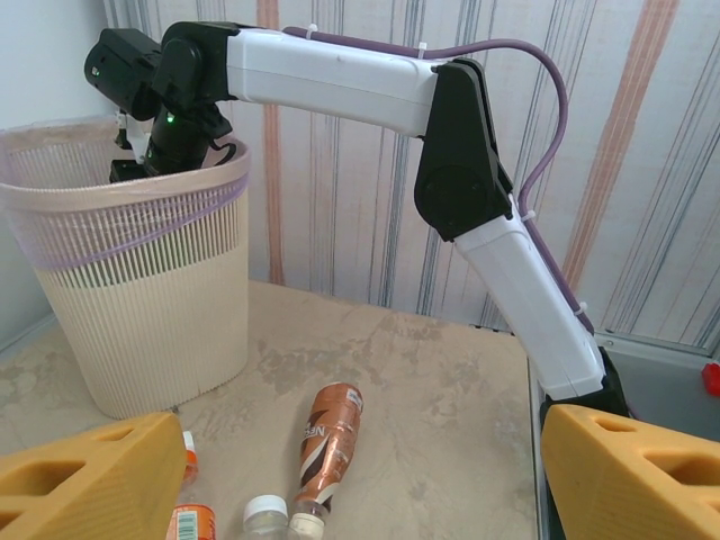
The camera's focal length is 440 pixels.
- Would a gripper starting at the right edge of the image have less or more risk of hitting the bin at (135, 293) than one at the left edge?
A. less B. more
- A.
- To tow the bin at (135, 293) toward the nearer side edge of the picture, do you pull it right?
A. no B. yes
- A.
